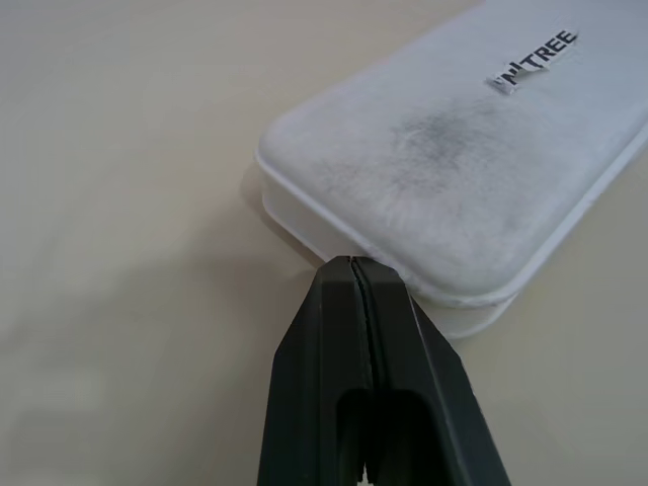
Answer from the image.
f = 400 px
How far do you reckon the point at (451, 75) is from the point at (394, 304) (inches)? Roughly is fine. -> 4in
the point at (451, 75) further from lens than the point at (333, 197) -> yep
Compute the depth of the white box at (444, 161) in camera coordinates. I need it in inches. Roughly is fine. -> 4in
Depth to the point at (394, 304), please. I need it in inches. Roughly is fine. -> 3in
What distance is there between the point at (437, 90) and the point at (333, 197) (inches)? Roughly is fine. -> 2in
How far away from the viewer does the point at (437, 90) sit (inches)? Roughly is fine. -> 5in
